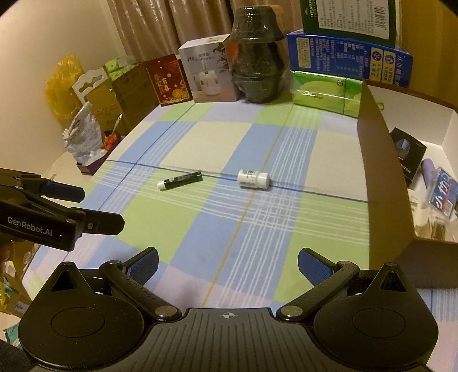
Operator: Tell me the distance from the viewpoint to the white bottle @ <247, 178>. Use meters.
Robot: 0.337
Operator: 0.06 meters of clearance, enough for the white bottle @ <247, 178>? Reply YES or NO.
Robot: YES.
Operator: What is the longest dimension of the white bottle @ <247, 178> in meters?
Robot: 0.051
